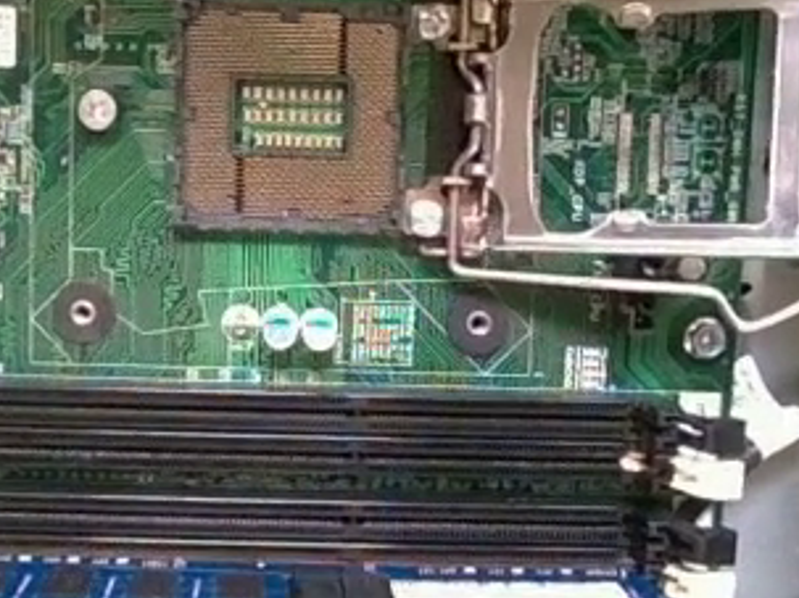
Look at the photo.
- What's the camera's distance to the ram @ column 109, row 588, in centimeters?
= 18.2
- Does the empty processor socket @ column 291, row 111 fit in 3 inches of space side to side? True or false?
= True.
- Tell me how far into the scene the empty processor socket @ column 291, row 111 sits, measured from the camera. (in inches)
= 7.6
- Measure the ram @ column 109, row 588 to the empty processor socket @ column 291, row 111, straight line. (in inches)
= 3.6
